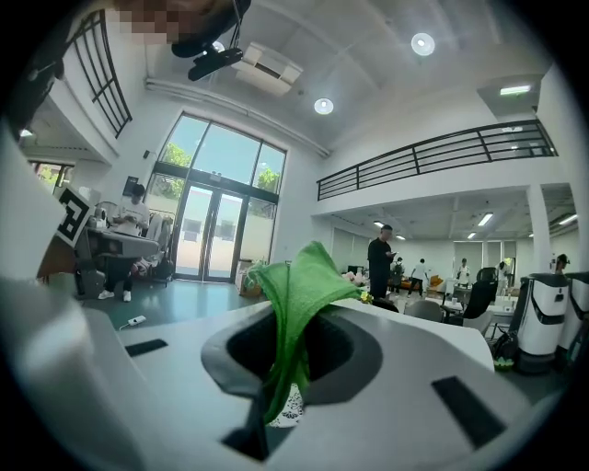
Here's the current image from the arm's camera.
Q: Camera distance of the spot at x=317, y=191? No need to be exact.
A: roughly 4.4 m
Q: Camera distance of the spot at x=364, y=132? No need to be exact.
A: roughly 3.1 m
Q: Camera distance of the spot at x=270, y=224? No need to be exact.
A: roughly 3.9 m
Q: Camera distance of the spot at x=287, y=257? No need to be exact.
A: roughly 3.8 m
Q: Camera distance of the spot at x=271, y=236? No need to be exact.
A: roughly 3.9 m
